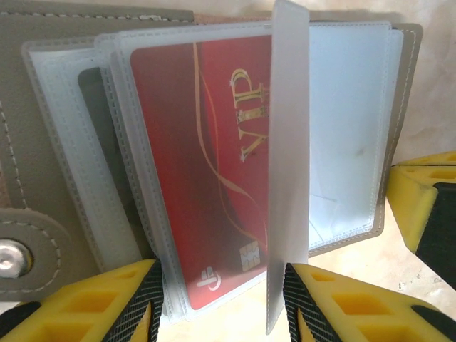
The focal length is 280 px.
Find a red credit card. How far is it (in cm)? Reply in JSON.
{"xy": [203, 92], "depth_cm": 8.1}
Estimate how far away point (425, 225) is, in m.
0.117
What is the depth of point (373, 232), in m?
0.152
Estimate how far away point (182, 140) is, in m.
0.082
